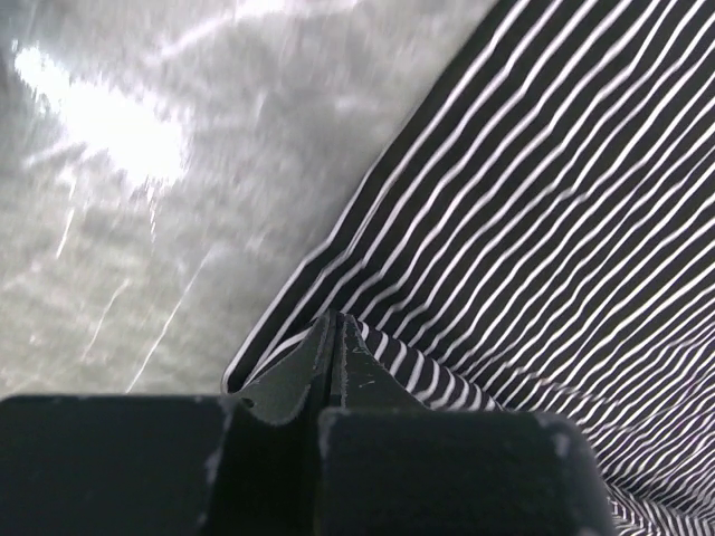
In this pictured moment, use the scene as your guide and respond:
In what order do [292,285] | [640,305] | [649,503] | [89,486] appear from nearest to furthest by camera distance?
[89,486] < [292,285] < [640,305] < [649,503]

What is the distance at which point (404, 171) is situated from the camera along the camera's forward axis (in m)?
0.171

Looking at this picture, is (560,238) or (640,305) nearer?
(560,238)

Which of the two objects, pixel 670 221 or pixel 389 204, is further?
pixel 670 221

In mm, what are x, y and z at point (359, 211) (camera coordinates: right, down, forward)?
(1, -24, 175)

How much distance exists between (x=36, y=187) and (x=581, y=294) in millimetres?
236

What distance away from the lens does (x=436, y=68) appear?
0.510ft

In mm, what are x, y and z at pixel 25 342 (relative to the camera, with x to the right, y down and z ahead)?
(-133, 29, 174)

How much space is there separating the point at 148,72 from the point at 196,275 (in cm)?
7.5

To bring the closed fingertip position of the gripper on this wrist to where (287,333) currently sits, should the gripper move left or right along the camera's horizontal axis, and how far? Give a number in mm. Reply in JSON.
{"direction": "left", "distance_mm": 24}

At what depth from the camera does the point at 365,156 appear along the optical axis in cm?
16.5

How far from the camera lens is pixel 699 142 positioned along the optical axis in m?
0.190

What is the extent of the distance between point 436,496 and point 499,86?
16.4 centimetres

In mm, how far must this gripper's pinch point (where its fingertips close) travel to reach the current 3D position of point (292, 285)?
42

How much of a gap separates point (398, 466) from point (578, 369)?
0.802ft

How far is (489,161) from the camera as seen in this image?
175mm

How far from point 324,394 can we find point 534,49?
148 millimetres

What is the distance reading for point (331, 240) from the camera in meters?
0.178

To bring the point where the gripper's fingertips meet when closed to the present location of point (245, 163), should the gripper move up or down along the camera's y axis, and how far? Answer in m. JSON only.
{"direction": "up", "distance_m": 0.057}

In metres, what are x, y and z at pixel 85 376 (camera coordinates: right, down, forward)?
(-0.116, 0.046, 0.186)

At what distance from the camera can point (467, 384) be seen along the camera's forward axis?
0.222 meters

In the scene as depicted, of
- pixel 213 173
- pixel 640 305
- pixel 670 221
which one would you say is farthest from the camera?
pixel 640 305

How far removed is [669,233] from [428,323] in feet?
0.416

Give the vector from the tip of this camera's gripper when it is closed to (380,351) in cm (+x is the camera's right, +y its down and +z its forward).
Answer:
(1.7, 1.8, 4.5)

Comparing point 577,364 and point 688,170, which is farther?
point 577,364

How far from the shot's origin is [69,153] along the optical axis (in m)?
0.146

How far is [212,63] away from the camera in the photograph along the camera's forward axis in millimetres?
141
